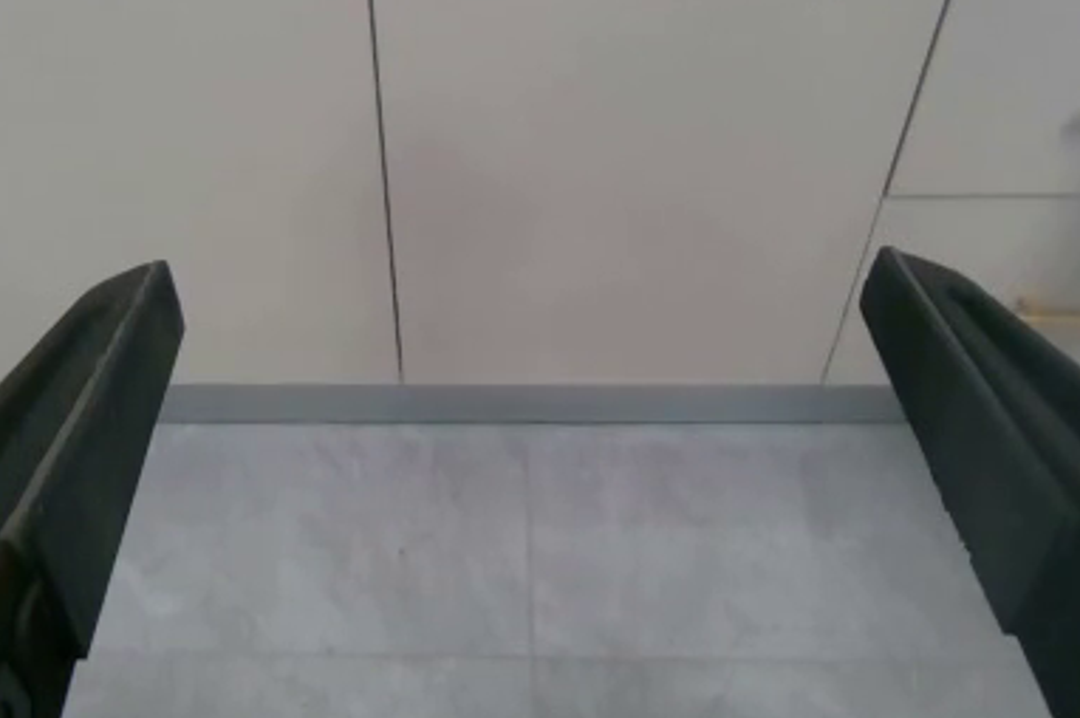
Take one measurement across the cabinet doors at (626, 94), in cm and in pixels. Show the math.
True size ~ 40.5 cm
Opposite edges: (383, 94), (911, 94)
Size in pixels = 911 - 383 = 528 px
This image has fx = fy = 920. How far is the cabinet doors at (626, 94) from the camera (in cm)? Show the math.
Depth = focal length * true size / size in pixels = 920 * 40.5 / 528 = 70.6 cm
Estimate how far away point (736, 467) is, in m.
0.97
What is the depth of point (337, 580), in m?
0.87
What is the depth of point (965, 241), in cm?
79.1
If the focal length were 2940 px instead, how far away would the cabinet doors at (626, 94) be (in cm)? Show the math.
Depth = focal length * true size / size in pixels = 2940 * 40.5 / 528 = 225.5 cm
